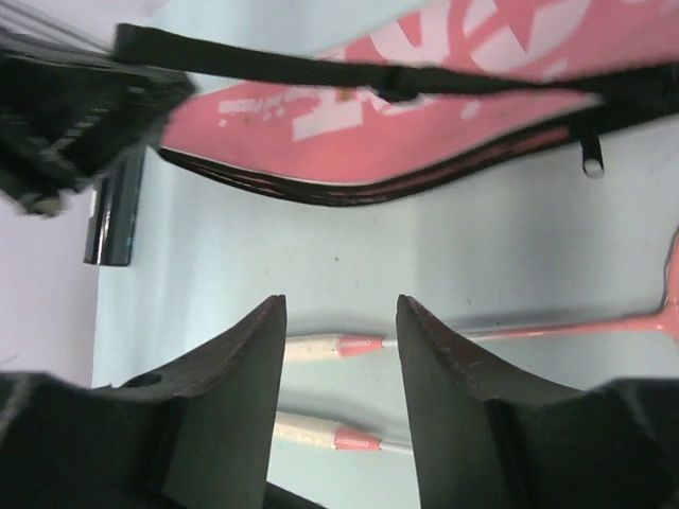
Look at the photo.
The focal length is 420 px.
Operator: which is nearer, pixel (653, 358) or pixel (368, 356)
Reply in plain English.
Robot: That's pixel (653, 358).
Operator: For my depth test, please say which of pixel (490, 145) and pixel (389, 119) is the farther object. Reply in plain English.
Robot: It would be pixel (389, 119).
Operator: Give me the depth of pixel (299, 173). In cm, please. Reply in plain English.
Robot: Close to 44.6 cm.
